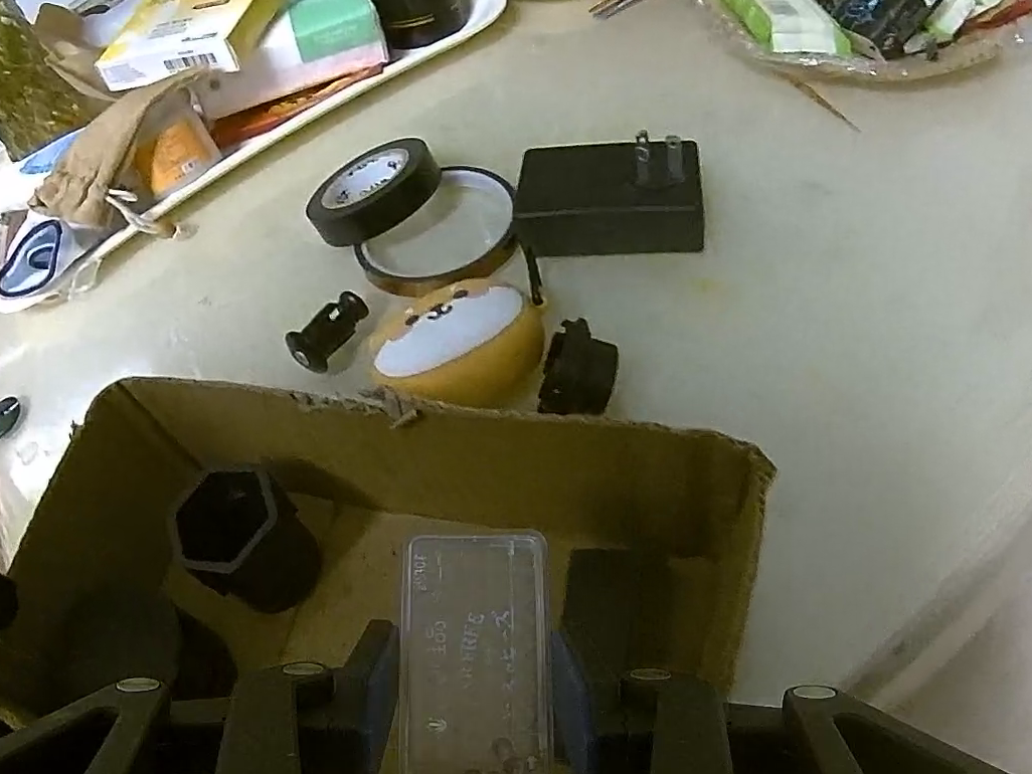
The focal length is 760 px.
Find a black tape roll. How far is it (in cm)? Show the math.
Pixel: (382, 187)
Endpoints: (317, 232), (430, 153)
Apparent size = sqrt((430 - 317)^2 + (232 - 153)^2) = 138 px
Real size: about 7.0 cm
Distance = focal length * real size / apparent size = 760 * 7.0 / 138 = 38.6 cm
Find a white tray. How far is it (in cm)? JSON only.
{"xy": [488, 0], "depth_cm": 48.8}
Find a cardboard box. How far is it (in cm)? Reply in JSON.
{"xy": [209, 19], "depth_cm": 40.9}
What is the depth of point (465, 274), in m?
0.343
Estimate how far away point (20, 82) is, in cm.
47.0
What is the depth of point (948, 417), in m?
0.254
